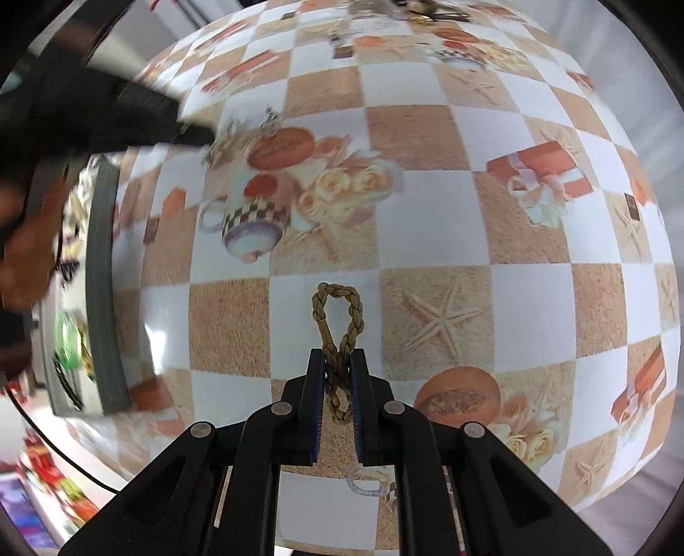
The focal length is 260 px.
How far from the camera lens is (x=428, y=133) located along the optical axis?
15.2cm

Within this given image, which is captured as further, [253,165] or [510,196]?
[253,165]

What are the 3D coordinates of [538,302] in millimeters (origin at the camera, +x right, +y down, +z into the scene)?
(123, 6, 125)

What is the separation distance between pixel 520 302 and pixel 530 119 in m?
0.158

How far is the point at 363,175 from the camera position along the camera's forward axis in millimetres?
156

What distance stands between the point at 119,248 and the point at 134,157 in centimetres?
12.4

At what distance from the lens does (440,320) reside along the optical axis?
137 millimetres

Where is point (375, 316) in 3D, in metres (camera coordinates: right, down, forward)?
(0.022, 0.013, 0.144)

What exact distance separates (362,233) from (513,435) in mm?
158

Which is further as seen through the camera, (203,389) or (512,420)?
(203,389)

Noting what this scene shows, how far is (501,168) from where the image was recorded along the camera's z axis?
5.46 inches

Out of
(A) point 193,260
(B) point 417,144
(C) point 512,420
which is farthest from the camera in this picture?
(A) point 193,260

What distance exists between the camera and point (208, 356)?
0.162 metres

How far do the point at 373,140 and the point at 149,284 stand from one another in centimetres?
20.9

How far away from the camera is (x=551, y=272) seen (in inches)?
4.90

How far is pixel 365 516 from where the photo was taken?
4.89 inches

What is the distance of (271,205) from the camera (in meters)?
0.166

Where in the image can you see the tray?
(102, 273)
